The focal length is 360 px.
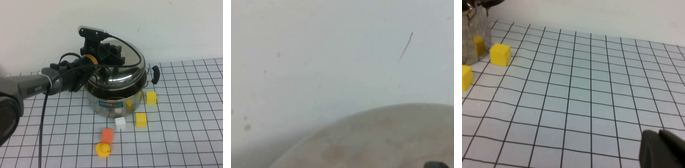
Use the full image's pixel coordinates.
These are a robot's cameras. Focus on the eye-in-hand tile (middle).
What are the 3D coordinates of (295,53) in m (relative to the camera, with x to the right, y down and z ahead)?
(-0.036, -0.023, 0.275)

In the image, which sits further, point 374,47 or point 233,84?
point 374,47

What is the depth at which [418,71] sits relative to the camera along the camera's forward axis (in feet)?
1.217

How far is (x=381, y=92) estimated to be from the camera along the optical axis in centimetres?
35.7

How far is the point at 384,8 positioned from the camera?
11.55 inches

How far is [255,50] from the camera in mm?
254

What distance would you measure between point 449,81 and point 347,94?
14.5 cm

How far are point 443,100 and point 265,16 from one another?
0.265 meters

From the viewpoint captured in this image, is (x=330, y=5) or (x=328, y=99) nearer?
(x=330, y=5)

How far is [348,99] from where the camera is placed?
33.6cm

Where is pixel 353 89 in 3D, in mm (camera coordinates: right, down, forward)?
(11, 5, 333)

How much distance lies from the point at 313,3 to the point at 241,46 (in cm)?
5.8

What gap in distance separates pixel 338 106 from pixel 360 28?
0.079 m

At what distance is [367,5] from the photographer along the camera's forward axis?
283 millimetres

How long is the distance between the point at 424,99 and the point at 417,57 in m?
0.070

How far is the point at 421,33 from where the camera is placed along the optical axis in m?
0.338

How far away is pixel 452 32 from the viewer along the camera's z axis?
360mm

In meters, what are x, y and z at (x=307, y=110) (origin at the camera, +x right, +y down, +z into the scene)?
(-0.031, 0.023, 0.312)

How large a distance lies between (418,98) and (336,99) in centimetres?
11.7

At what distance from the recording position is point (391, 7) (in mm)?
297
